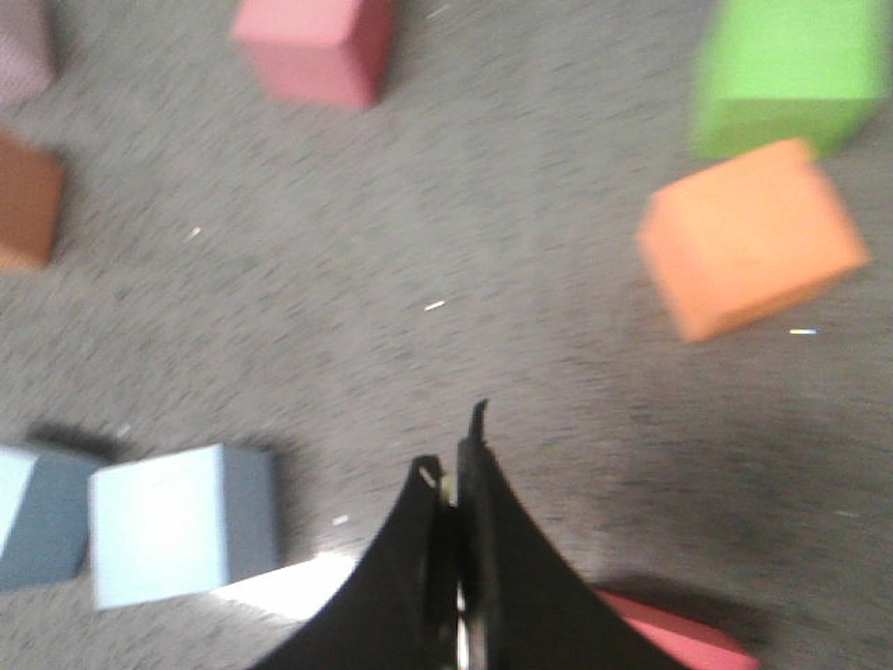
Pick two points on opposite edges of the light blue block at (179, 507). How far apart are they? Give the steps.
Actual size ≈ 5.9 cm
Opposite edges: (170, 455), (195, 592)
Size in the image = √((195 − 170)² + (592 − 455)²) = 139 px
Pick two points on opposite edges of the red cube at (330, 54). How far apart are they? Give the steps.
Actual size ≈ 8.0 cm
Opposite edges: (247, 54), (387, 54)
Size in the image = 387 − 247 = 140 px
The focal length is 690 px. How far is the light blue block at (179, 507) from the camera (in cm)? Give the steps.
Distance = focal length × actual size ÷ size in the image = 690 × 5.9 ÷ 139 = 29.3 cm
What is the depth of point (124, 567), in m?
0.299
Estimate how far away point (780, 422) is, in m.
0.330
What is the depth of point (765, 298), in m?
0.287
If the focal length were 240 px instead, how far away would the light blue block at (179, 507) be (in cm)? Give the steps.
Distance = focal length × actual size ÷ size in the image = 240 × 5.9 ÷ 139 = 10.2 cm
